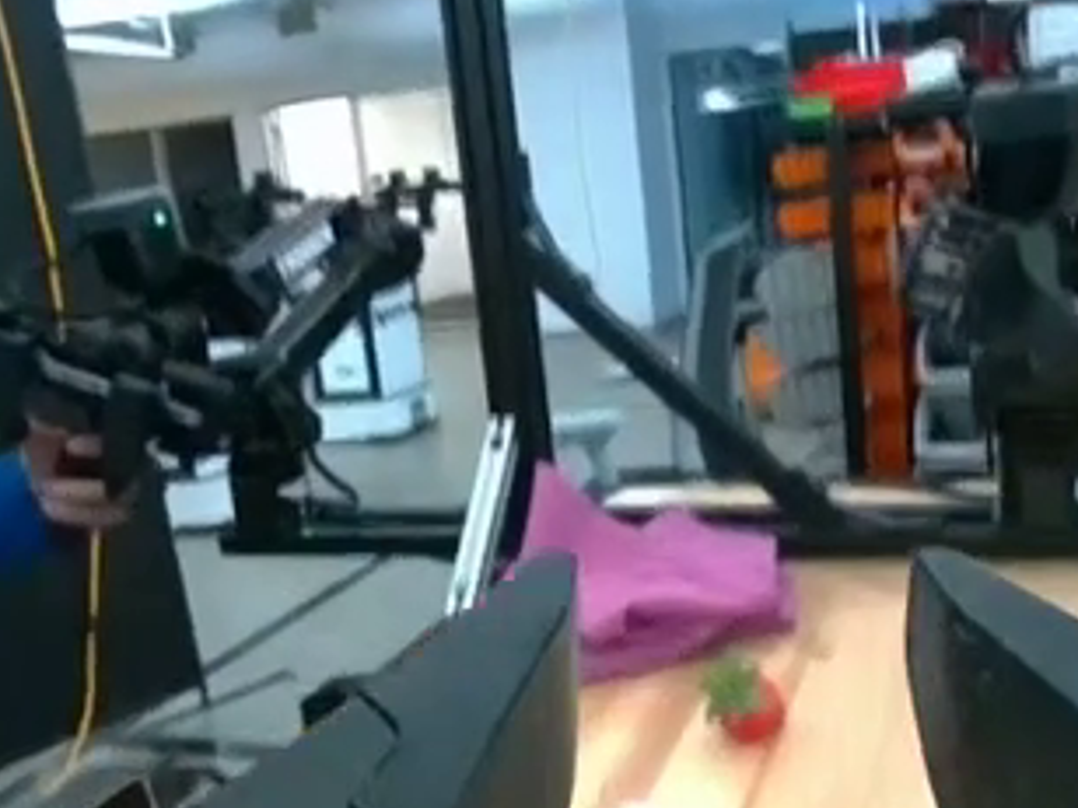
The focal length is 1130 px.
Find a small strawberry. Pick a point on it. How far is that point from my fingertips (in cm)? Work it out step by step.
Where the fingertips would meet: pixel (742, 598), depth: about 10.9 cm
Small strawberry: pixel (747, 708), depth: about 53.8 cm
Ahead = object depth - fingertip depth = 53.8 - 10.9 = 42.9 cm
Right of the fingertips: about 4.4 cm
Down from the fingertips: about 12.6 cm
Straight-line distance = sqrt(ahead^2 + right^2 + down^2) = sqrt(42.9^2 + 4.4^2 + 12.6^2) = 44.9 cm
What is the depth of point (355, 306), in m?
0.99
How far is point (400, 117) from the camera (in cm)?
507.0
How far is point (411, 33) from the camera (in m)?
5.02
